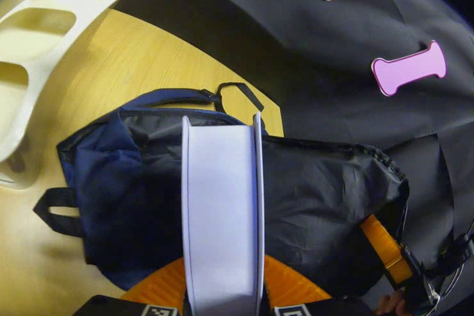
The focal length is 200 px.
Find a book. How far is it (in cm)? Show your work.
Location: (221, 240)
Endpoints: (182, 240), (264, 238)
Span in the image = sqrt((264 - 182)**2 + (240 - 238)**2) = 82 px
Physical span ~ 4.2 cm
Depth = focal length * physical span / span in the image = 200 * 4.2 / 82 = 10.2 cm
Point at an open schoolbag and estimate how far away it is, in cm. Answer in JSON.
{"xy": [321, 207], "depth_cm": 22.1}
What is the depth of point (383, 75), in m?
0.359
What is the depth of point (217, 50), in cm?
41.9
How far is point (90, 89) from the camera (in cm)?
22.7
